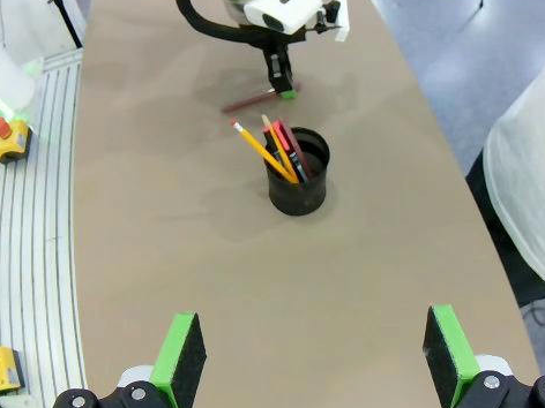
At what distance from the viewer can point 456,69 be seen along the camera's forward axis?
6.283ft

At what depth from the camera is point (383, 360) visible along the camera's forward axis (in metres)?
0.49

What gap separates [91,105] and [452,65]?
5.992 feet

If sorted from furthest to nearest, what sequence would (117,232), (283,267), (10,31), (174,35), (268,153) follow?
(10,31) > (174,35) > (117,232) > (283,267) > (268,153)

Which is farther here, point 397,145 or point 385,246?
point 397,145

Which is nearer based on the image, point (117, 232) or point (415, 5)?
point (117, 232)

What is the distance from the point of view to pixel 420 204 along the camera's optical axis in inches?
22.79

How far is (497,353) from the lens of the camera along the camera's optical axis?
477 mm

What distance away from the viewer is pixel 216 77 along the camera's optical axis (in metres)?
0.71

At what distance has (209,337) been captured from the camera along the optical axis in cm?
52.2

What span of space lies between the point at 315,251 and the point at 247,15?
1.061ft

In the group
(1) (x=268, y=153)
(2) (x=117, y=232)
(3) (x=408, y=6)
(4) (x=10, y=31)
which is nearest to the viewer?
(1) (x=268, y=153)

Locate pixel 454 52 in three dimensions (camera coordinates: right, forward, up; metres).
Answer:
(0.947, 1.967, 0.805)

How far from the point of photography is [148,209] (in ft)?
1.99

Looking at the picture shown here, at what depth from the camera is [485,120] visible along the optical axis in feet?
5.82

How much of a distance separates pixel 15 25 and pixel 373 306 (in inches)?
83.20

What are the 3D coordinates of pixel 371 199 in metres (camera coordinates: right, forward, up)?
(0.141, 0.588, 0.006)

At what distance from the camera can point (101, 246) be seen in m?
0.59

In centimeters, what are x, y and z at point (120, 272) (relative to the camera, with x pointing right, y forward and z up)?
(-21.7, 56.8, -9.7)

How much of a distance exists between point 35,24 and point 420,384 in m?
2.24

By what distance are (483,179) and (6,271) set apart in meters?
0.96

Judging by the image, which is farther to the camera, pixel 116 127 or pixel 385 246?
pixel 116 127

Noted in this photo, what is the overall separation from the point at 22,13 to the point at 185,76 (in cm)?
160.1
